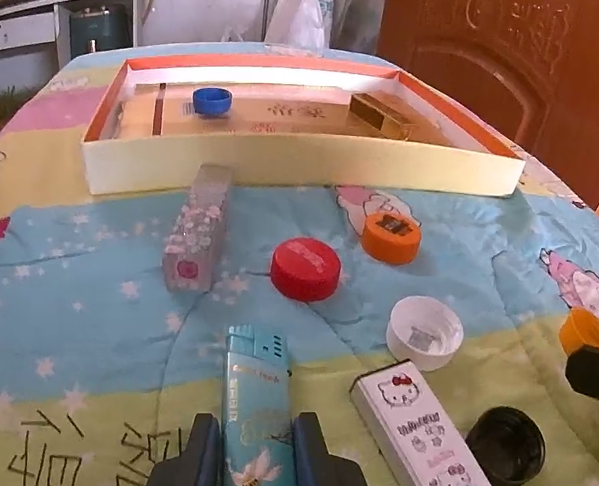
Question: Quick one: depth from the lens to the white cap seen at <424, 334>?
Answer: ~15.5cm

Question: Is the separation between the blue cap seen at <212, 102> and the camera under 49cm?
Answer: Yes

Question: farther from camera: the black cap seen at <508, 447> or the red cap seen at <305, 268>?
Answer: The red cap

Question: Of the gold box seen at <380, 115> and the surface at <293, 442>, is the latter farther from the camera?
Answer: No

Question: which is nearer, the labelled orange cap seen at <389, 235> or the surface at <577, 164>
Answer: The labelled orange cap seen at <389, 235>

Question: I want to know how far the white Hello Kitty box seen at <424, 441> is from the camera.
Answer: ~11.5cm

